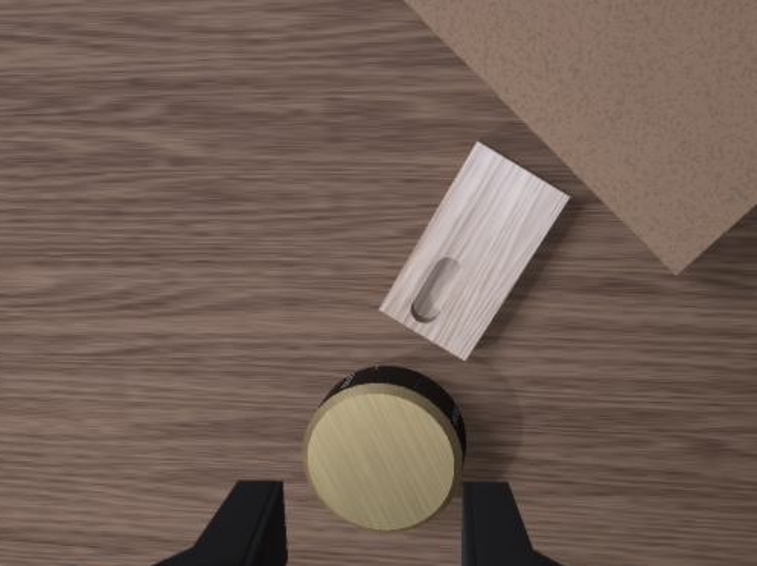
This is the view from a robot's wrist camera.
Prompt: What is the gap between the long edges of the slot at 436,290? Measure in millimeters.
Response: about 15 millimeters

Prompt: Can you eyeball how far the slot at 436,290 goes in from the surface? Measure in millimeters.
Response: about 10 millimeters

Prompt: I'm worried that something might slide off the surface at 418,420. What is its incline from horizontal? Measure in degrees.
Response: about 0 degrees

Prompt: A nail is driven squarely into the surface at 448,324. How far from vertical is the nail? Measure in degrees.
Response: about 0 degrees

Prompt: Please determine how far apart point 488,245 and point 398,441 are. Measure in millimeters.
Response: about 110 millimeters

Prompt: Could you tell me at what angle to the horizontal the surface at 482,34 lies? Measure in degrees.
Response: about 0 degrees

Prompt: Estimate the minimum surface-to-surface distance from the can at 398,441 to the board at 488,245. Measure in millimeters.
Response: about 22 millimeters

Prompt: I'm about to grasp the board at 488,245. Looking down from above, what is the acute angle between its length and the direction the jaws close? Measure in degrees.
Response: about 60 degrees

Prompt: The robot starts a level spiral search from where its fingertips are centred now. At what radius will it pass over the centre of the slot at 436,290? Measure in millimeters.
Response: about 27 millimeters

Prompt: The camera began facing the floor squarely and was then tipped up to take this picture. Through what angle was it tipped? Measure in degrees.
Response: about 17 degrees

